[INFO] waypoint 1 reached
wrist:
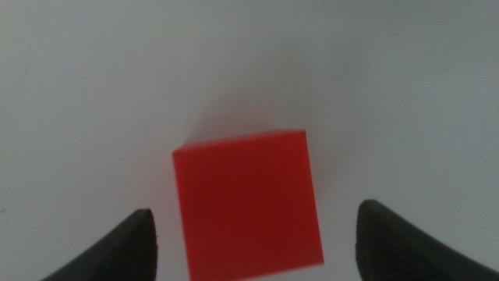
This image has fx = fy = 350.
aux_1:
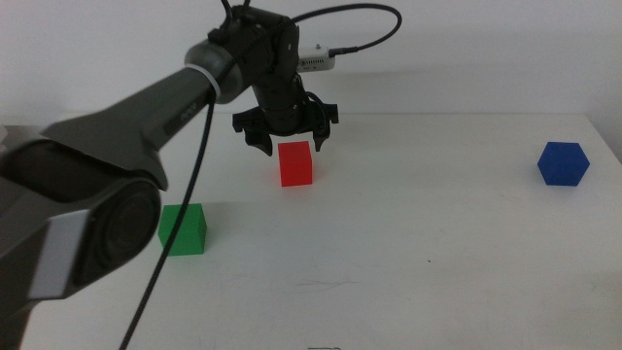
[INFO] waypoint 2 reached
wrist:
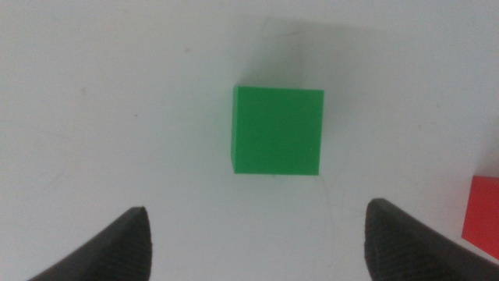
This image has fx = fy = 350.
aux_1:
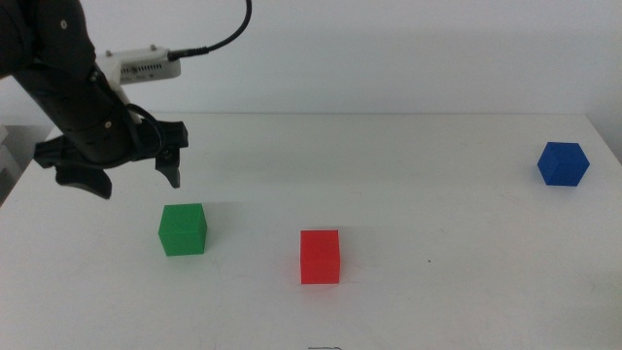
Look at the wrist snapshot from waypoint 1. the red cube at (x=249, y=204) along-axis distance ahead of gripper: 0.8 inches
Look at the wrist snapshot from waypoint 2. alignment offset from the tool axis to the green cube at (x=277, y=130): right 0.5 inches, up 0.1 inches
